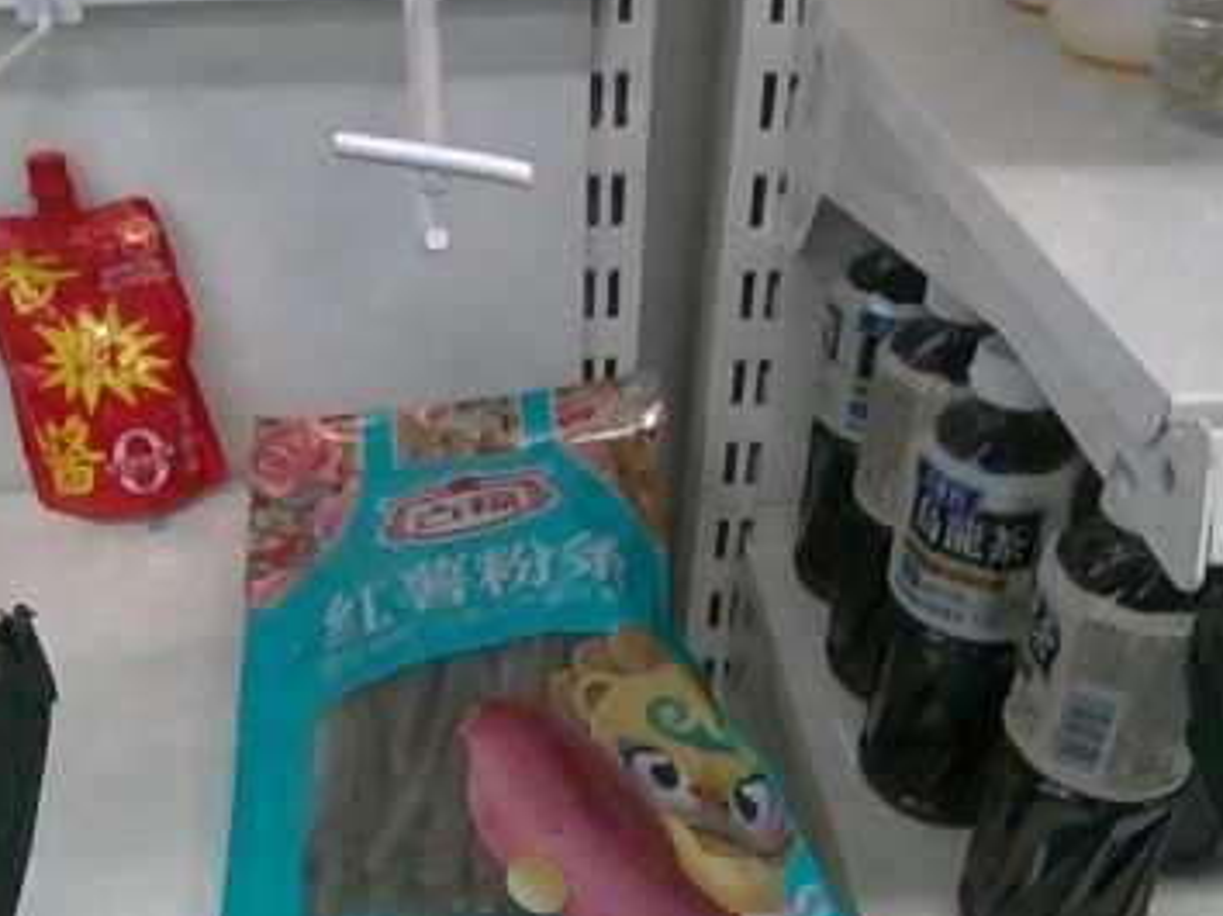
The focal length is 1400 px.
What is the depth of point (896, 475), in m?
0.563
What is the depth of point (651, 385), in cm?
68.5
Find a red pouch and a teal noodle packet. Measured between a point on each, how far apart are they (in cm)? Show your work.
Red pouch: pixel (88, 361), depth: about 63.9 cm
Teal noodle packet: pixel (540, 803), depth: about 44.7 cm
Offset in the image plane: about 24.5 cm
Depth offset = 63.9 - 44.7 = 19.2 cm
Total distance = sqrt(offset in the image plane^2 + depth offset^2) = sqrt(24.5^2 + 19.2^2) = 31.1 cm
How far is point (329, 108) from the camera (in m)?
0.609
